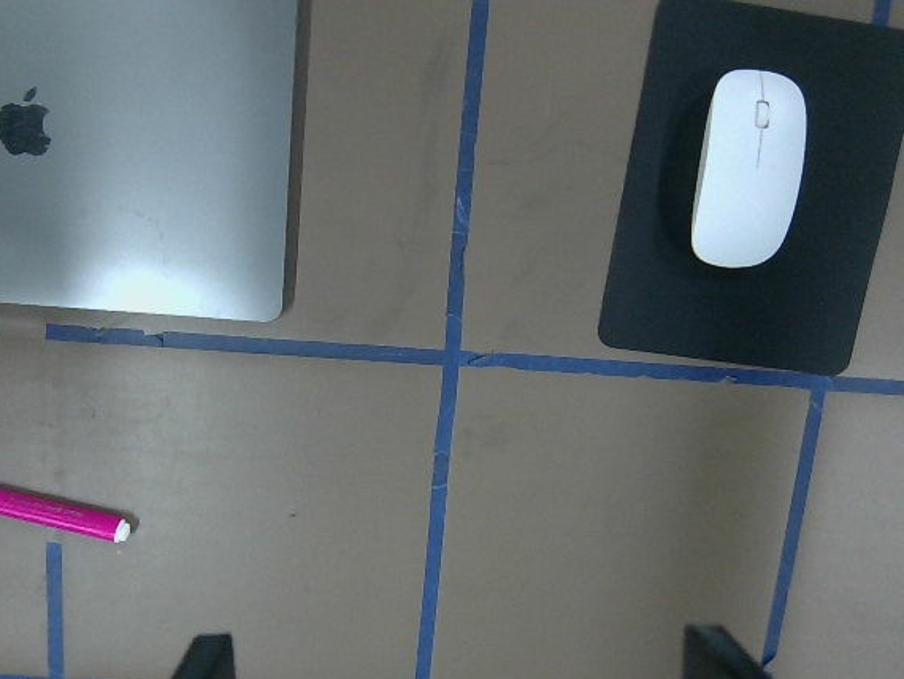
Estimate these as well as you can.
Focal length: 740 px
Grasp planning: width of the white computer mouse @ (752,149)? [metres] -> 0.061 m
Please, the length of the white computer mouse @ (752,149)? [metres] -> 0.112 m
